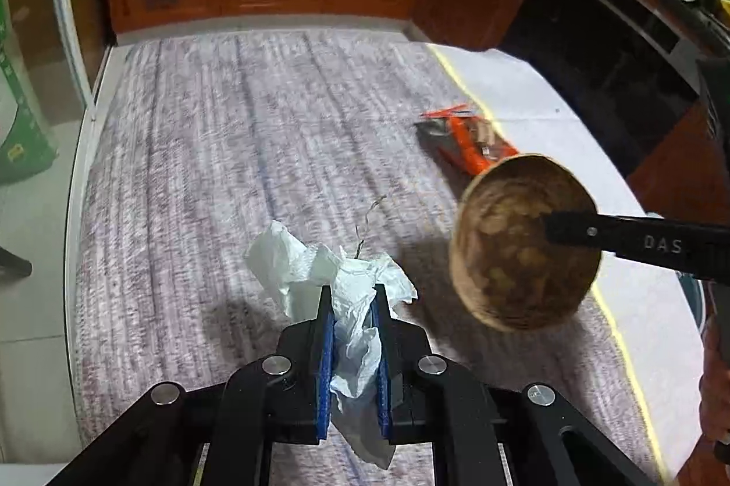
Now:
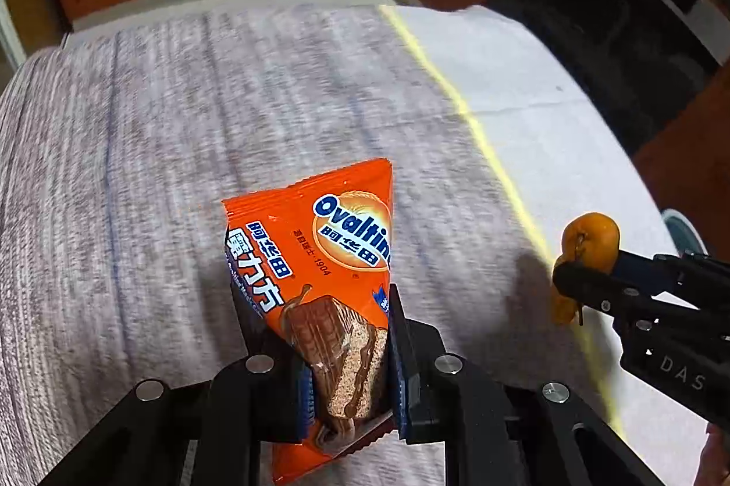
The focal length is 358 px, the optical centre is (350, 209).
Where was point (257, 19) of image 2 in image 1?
[343, 42]
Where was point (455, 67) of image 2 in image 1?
[482, 89]
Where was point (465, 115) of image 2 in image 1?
[487, 120]
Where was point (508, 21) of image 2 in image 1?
[518, 61]
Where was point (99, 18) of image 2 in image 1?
[144, 35]
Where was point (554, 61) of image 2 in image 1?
[554, 91]
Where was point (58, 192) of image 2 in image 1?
[205, 130]
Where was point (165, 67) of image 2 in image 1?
[281, 64]
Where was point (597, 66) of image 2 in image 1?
[594, 103]
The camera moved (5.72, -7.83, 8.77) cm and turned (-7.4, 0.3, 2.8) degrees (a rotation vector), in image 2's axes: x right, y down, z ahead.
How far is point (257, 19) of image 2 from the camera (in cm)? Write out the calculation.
Match in image 1: (343, 42)
Lens distortion: too large to triangulate
Depth by eye: about 26.3 cm
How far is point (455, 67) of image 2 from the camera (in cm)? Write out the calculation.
Match in image 1: (482, 89)
Lens distortion: too large to triangulate
Depth by eye: about 28.6 cm
